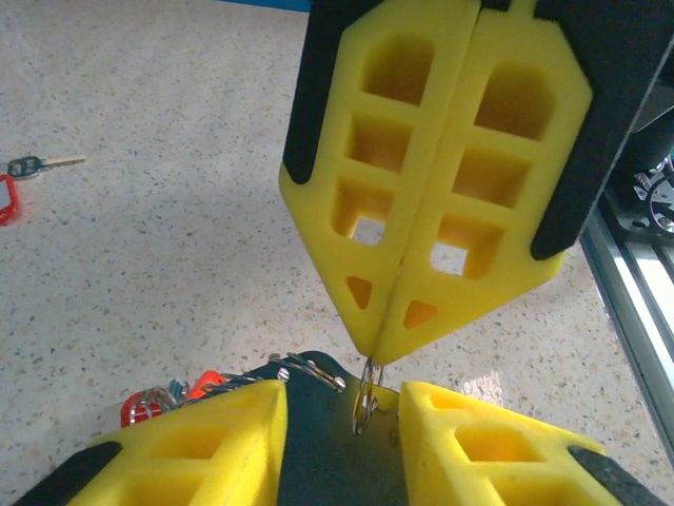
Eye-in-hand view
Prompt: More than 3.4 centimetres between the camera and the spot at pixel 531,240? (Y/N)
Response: Y.

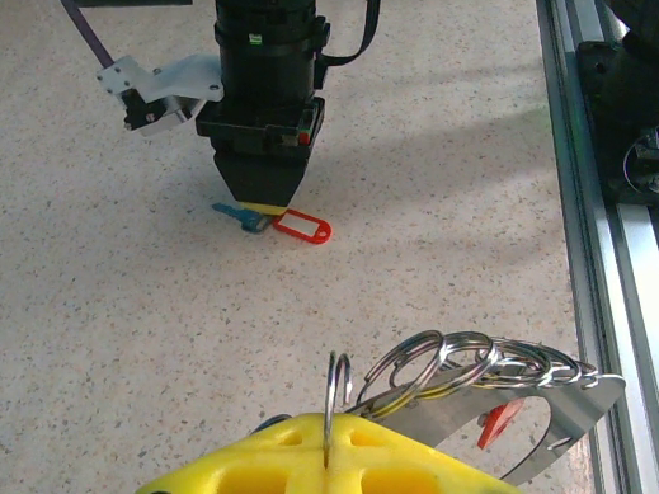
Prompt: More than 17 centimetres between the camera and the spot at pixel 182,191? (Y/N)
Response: Y.

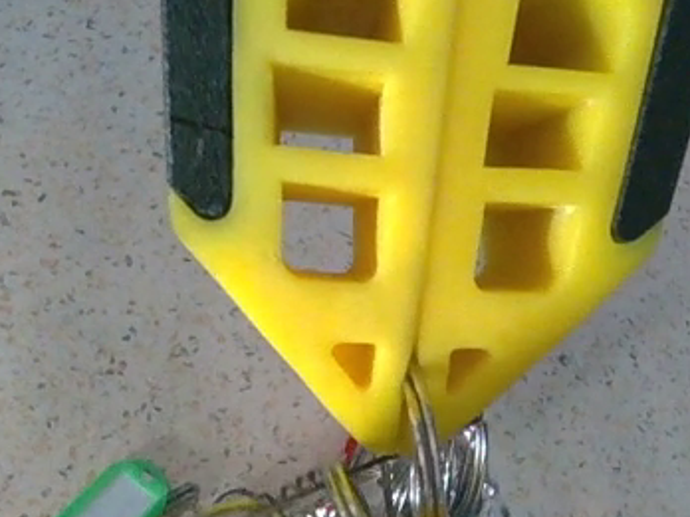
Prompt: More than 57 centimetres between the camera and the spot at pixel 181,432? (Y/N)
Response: N.

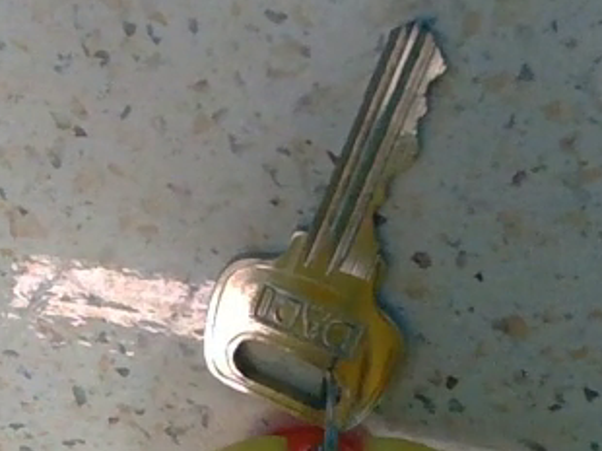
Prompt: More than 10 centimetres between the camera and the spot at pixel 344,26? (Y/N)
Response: N.

